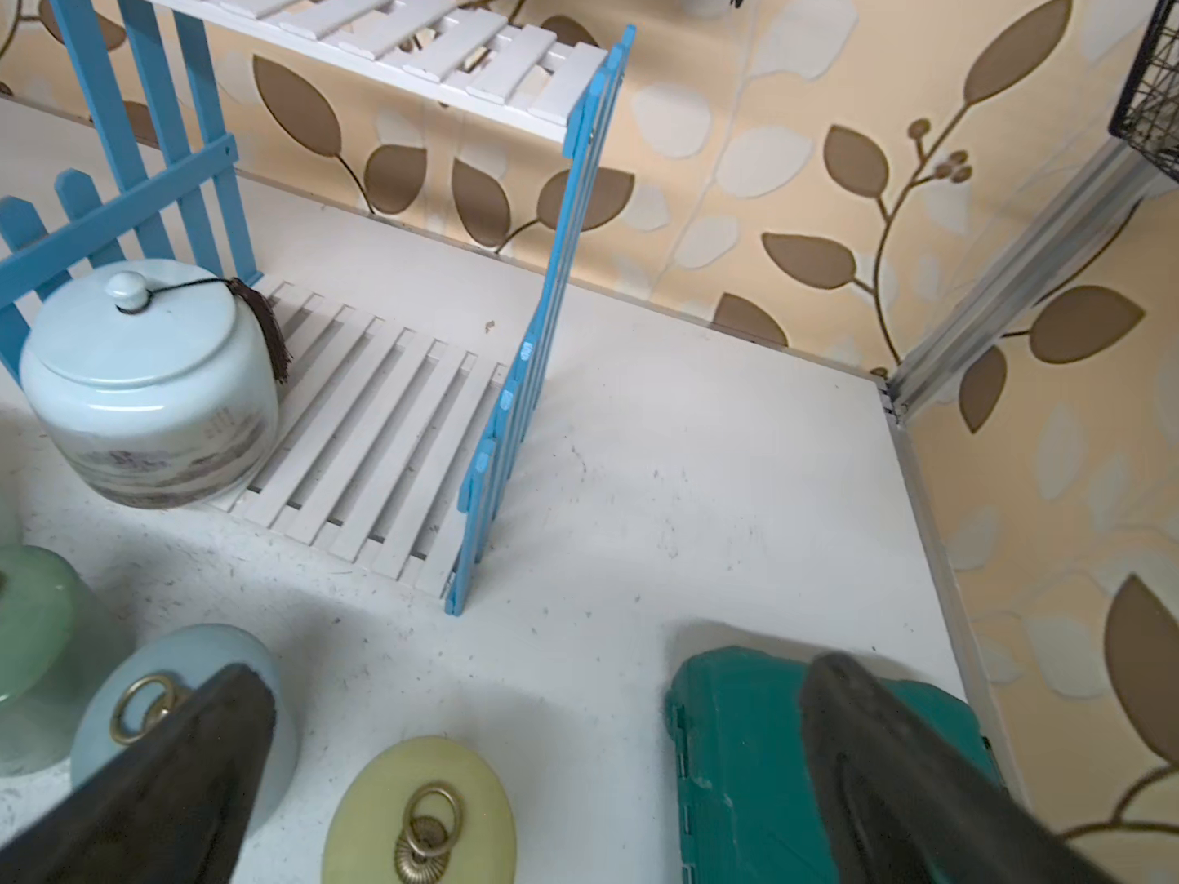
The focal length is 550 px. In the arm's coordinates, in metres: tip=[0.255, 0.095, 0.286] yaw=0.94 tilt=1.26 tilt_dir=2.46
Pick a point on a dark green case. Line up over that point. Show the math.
Dark green case: pixel (751, 831)
Spot straight below the gripper: (451, 855)
Error right in the image: about 0.155 m
Error up in the image: about 0.019 m
Image right, in the arm's axes = (cos(yaw), sin(yaw)) = (cos(0.94), sin(0.94)) = (0.590, 0.808)
Image up, in the arm's axes = (-sin(yaw), cos(yaw)) = (-0.808, 0.590)
Move = error right * image right + error up * image up = 0.155 * (0.590, 0.808) + 0.019 * (-0.808, 0.590) = (0.076, 0.136) m
Goal = tip + move = (0.255, 0.095) + (0.076, 0.136) = (0.331, 0.231) m
Distance to move = sqrt(0.076^2 + 0.136^2) = 0.156 m
Lined up already (within 0.02 m)? 0.156 >= 0.02, so no
